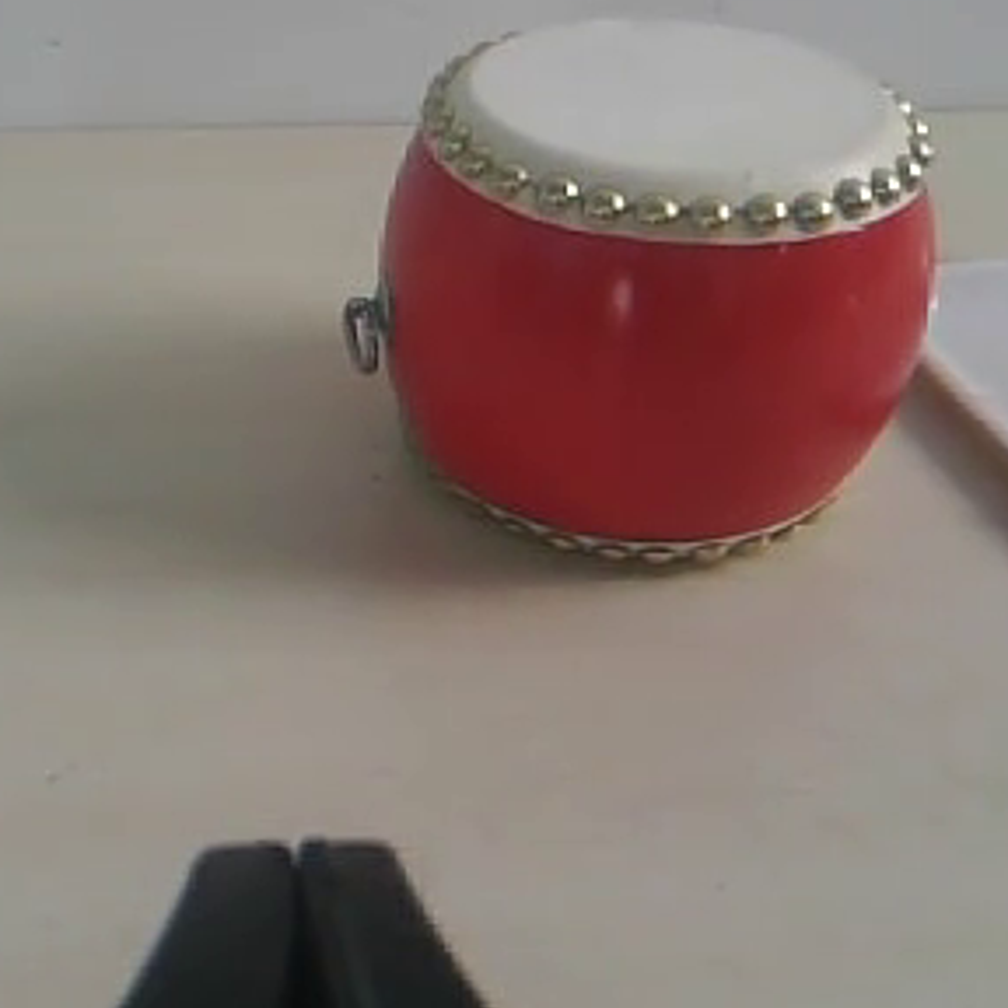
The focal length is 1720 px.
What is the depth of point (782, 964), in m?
0.334
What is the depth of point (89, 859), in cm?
35.4
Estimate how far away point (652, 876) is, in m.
0.351
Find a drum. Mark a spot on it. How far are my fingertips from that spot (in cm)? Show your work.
Where the fingertips would meet: pixel (301, 969), depth ≈ 12.0 cm
Drum: pixel (645, 323), depth ≈ 38.7 cm
Forward = object depth - fingertip depth = 38.7 - 12.0 = 26.7 cm
Right of the fingertips ≈ 8.1 cm
Down from the fingertips ≈ -7.4 cm
Straight-line distance = √(forward² + right² + down²) = √(26.7² + 8.1² + (-7.4)²) = 28.9 cm
